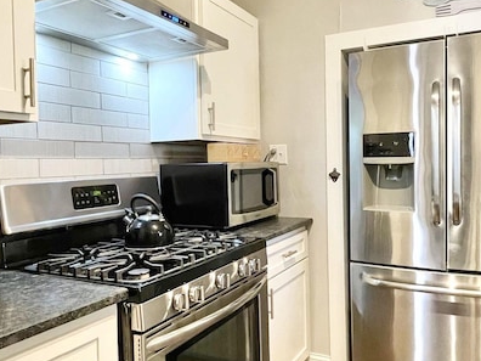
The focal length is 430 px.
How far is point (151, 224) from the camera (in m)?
1.69
